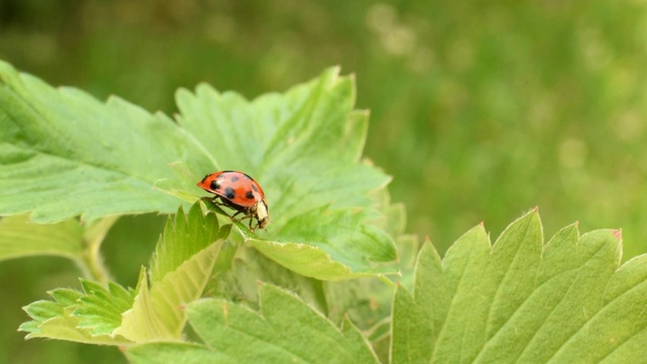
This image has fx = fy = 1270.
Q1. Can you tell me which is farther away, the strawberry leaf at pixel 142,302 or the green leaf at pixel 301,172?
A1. The green leaf

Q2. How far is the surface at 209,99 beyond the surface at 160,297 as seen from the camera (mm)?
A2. ~36 mm

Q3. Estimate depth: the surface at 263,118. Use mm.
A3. ~143 mm

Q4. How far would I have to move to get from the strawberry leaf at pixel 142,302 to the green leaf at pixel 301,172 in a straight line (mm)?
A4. ~31 mm

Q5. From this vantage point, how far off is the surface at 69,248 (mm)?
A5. ~128 mm

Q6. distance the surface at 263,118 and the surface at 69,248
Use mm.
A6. ~28 mm

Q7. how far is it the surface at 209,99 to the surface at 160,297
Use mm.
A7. ~41 mm

